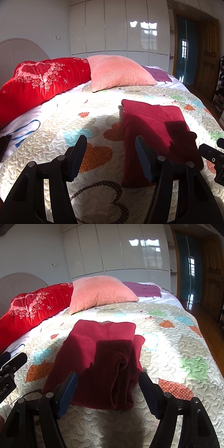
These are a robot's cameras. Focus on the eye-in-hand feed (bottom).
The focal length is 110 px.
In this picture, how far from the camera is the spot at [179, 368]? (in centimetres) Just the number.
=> 21.2
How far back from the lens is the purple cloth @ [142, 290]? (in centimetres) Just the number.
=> 76.2
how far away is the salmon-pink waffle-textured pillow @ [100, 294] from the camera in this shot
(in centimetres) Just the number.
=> 56.6
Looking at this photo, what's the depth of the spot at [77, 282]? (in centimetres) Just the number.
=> 69.9
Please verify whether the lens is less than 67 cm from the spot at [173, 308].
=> yes
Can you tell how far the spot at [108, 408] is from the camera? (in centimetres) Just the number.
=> 13.1
